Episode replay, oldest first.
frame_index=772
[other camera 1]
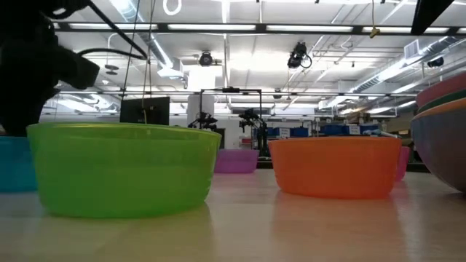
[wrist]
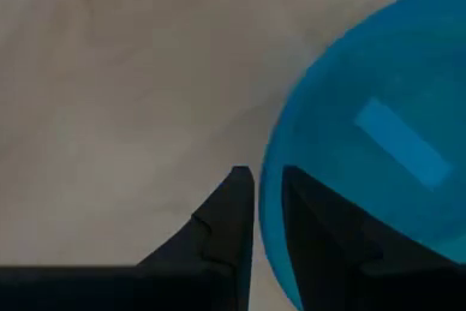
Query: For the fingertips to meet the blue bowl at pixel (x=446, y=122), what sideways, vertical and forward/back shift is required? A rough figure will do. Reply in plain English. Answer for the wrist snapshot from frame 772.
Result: Approximately 7 cm to the right, 0 cm up and 4 cm forward.
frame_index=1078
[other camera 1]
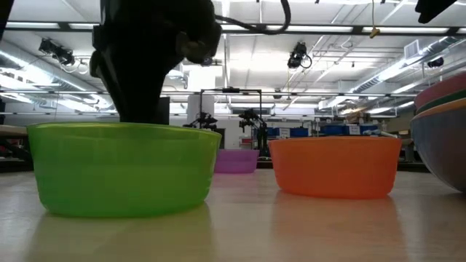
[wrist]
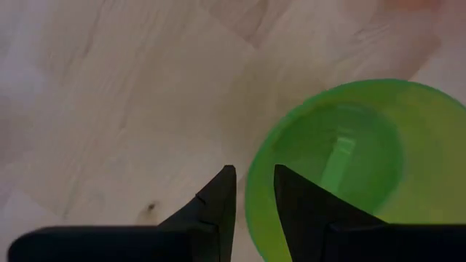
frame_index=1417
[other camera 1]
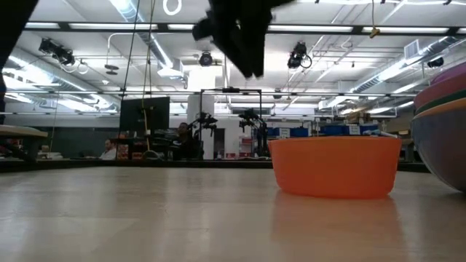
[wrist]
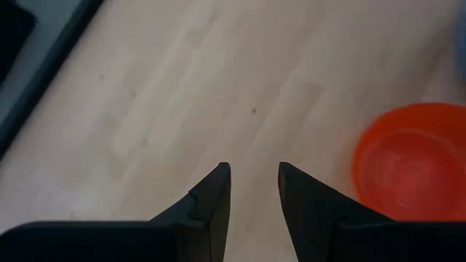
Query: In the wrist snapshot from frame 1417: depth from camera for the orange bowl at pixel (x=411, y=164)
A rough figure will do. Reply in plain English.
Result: Its depth is about 23 cm.
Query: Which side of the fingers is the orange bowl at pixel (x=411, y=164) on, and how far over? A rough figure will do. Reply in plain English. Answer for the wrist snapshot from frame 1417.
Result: Maybe 16 cm to the right.
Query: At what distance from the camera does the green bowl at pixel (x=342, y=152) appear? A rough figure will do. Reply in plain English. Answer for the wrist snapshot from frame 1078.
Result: It's 15 cm away.
